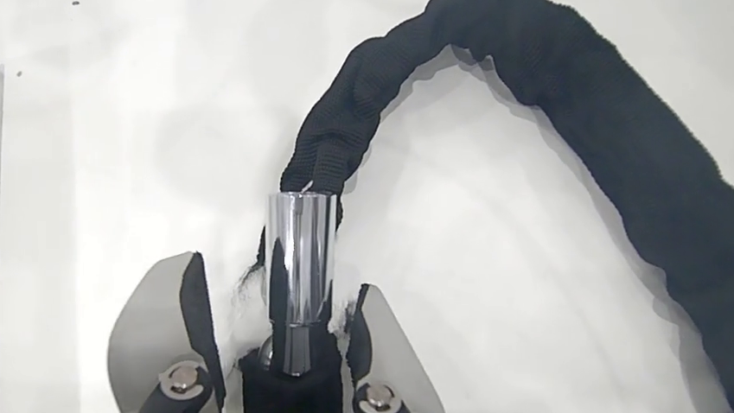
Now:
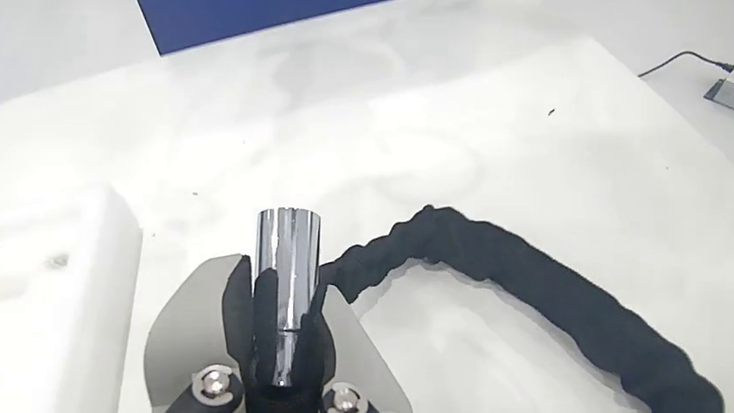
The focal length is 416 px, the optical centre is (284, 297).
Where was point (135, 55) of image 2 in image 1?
out of view
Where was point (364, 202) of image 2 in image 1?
[333, 8]
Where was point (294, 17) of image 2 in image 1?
out of view
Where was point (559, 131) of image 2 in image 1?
out of view
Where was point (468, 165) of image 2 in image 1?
out of view
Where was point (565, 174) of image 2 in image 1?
out of view
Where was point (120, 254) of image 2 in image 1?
out of view
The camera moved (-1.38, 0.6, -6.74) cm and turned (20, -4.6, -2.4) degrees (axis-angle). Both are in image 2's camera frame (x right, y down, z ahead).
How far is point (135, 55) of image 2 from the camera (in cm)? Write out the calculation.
Match in image 1: out of view, so can't triangulate
Estimated depth ≈ 177.0 cm
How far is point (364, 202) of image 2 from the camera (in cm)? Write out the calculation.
Match in image 1: (333, 8)
Lens distortion: too large to triangulate
Estimated depth ≈ 27.1 cm
